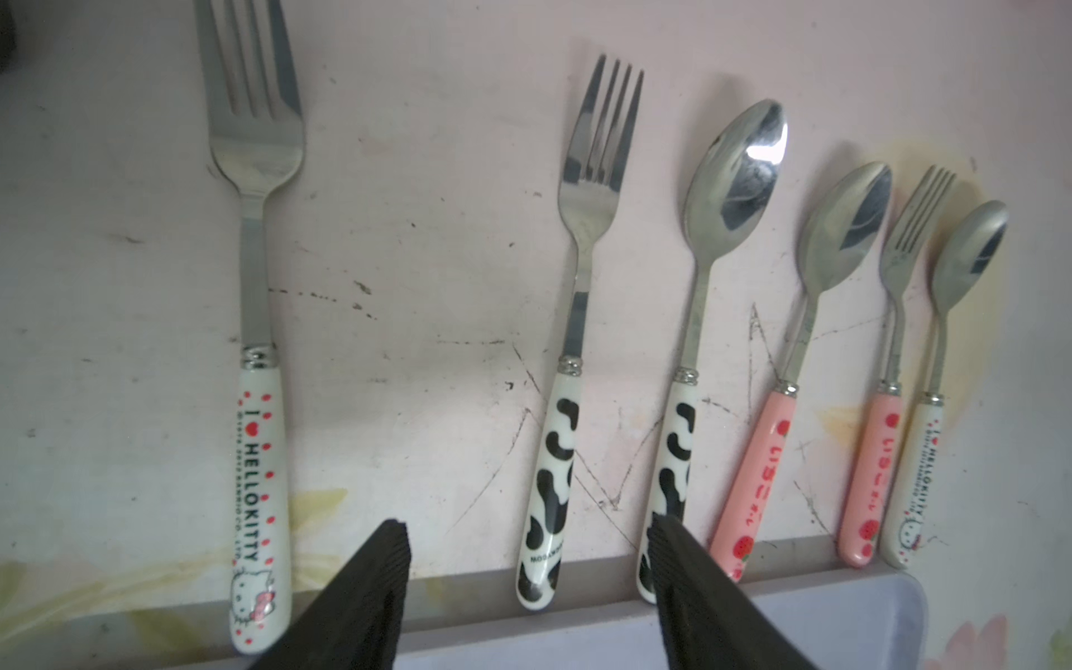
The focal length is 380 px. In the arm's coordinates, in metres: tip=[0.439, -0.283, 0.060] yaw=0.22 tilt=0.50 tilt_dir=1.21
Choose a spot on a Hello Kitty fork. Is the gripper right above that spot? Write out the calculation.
Hello Kitty fork: pixel (255, 348)
Where the gripper would land: (495, 466)
Error right in the picture ≈ -0.071 m
Error up in the picture ≈ 0.045 m
Picture right, in the arm's axes = (cos(yaw), sin(yaw)) = (cos(0.22), sin(0.22)) = (0.976, 0.218)
Picture up, in the arm's axes = (-sin(yaw), cos(yaw)) = (-0.218, 0.976)
Move = error right * picture right + error up * picture up = -0.071 * (0.976, 0.218) + 0.045 * (-0.218, 0.976) = (-0.079, 0.028) m
Goal = tip + move = (0.439, -0.283) + (-0.079, 0.028) = (0.360, -0.255) m
Length of the move = sqrt((-0.079)^2 + 0.028^2) = 0.084 m
Lined up (within 0.02 m)? 0.084 >= 0.02, so no
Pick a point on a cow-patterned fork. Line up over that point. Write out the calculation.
Cow-patterned fork: pixel (571, 348)
Where the gripper would land: (495, 466)
Error right in the picture ≈ 0.028 m
Error up in the picture ≈ 0.041 m
Picture right, in the arm's axes = (cos(yaw), sin(yaw)) = (cos(0.22), sin(0.22)) = (0.976, 0.218)
Picture up, in the arm's axes = (-sin(yaw), cos(yaw)) = (-0.218, 0.976)
Move = error right * picture right + error up * picture up = 0.028 * (0.976, 0.218) + 0.041 * (-0.218, 0.976) = (0.018, 0.046) m
Goal = tip + move = (0.439, -0.283) + (0.018, 0.046) = (0.457, -0.237) m
Length of the move = sqrt(0.018^2 + 0.046^2) = 0.049 m
Lined up already (within 0.02 m)? 0.049 >= 0.02, so no
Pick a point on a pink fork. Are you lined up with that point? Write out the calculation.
Pink fork: pixel (870, 475)
Where the gripper would land: (495, 466)
Error right in the picture ≈ 0.182 m
Error up in the picture ≈ -0.023 m
Picture right, in the arm's axes = (cos(yaw), sin(yaw)) = (cos(0.22), sin(0.22)) = (0.976, 0.218)
Picture up, in the arm's axes = (-sin(yaw), cos(yaw)) = (-0.218, 0.976)
Move = error right * picture right + error up * picture up = 0.182 * (0.976, 0.218) + (-0.023) * (-0.218, 0.976) = (0.183, 0.017) m
Goal = tip + move = (0.439, -0.283) + (0.183, 0.017) = (0.622, -0.266) m
Length of the move = sqrt(0.183^2 + 0.017^2) = 0.184 m
Lined up (within 0.02 m)? 0.184 >= 0.02, so no
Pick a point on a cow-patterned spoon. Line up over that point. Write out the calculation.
Cow-patterned spoon: pixel (689, 350)
Where the gripper would land: (495, 466)
Error right in the picture ≈ 0.081 m
Error up in the picture ≈ 0.037 m
Picture right, in the arm's axes = (cos(yaw), sin(yaw)) = (cos(0.22), sin(0.22)) = (0.976, 0.218)
Picture up, in the arm's axes = (-sin(yaw), cos(yaw)) = (-0.218, 0.976)
Move = error right * picture right + error up * picture up = 0.081 * (0.976, 0.218) + 0.037 * (-0.218, 0.976) = (0.071, 0.054) m
Goal = tip + move = (0.439, -0.283) + (0.071, 0.054) = (0.510, -0.229) m
Length of the move = sqrt(0.071^2 + 0.054^2) = 0.089 m
Lined up already (within 0.02 m)? 0.089 >= 0.02, so no
